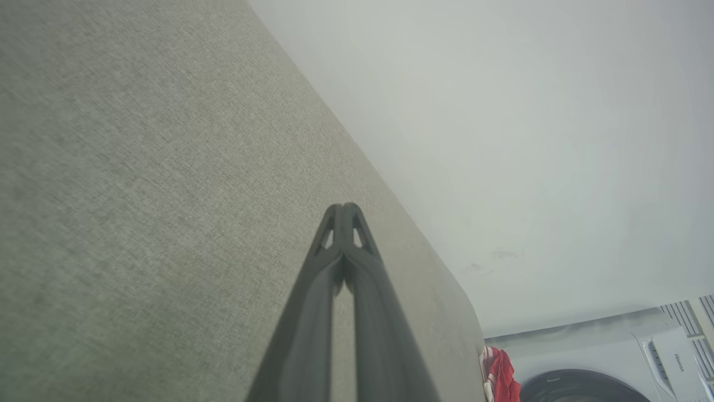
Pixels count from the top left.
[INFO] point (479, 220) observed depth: 31 inches
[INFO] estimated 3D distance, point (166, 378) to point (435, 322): 14 inches
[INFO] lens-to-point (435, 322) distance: 16 inches
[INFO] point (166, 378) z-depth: 5 inches
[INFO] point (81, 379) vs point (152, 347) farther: point (152, 347)
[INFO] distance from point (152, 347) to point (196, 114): 6 inches
